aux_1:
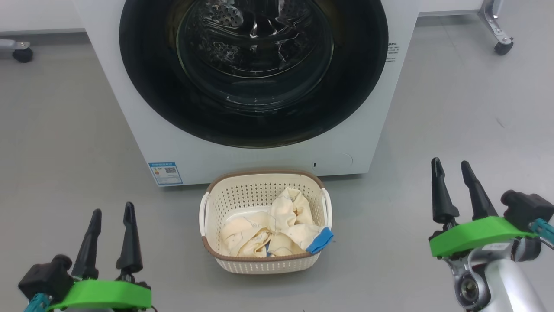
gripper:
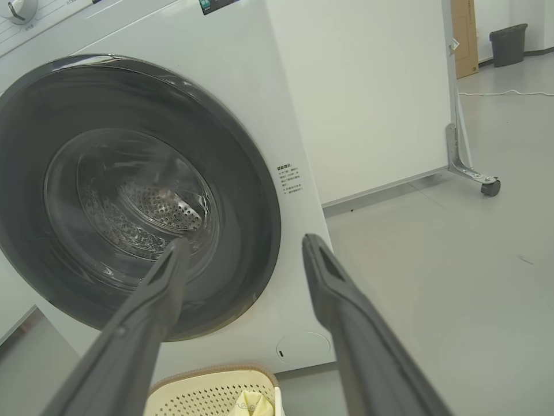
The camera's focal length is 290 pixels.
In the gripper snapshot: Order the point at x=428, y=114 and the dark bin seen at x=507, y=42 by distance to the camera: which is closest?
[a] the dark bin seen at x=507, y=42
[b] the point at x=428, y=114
[b] the point at x=428, y=114

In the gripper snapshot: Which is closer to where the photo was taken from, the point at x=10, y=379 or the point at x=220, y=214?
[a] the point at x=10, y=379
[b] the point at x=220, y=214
[b] the point at x=220, y=214

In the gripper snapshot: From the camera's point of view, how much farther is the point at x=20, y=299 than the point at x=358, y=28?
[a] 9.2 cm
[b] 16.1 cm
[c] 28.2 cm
[b] 16.1 cm

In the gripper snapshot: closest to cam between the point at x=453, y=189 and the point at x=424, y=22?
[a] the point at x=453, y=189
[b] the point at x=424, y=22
[b] the point at x=424, y=22

